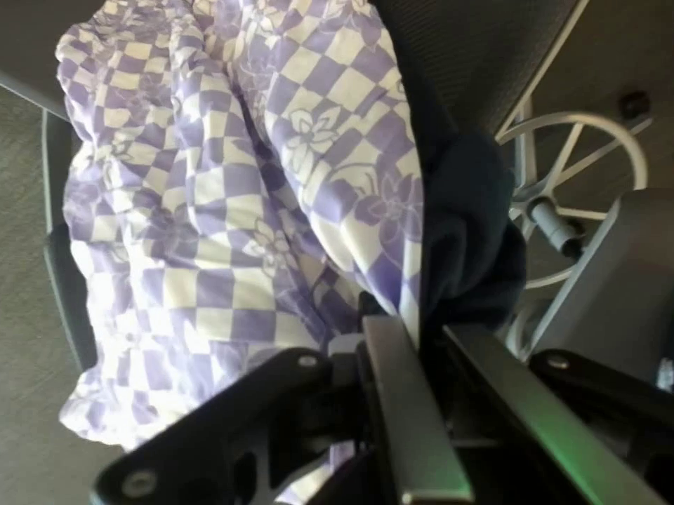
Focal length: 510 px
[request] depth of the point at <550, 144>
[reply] 1520 millimetres.
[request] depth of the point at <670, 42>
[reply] 1397 millimetres.
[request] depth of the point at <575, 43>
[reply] 1380 millimetres.
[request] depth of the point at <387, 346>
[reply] 124 millimetres.
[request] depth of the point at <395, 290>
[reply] 143 millimetres.
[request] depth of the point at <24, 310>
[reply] 1803 millimetres.
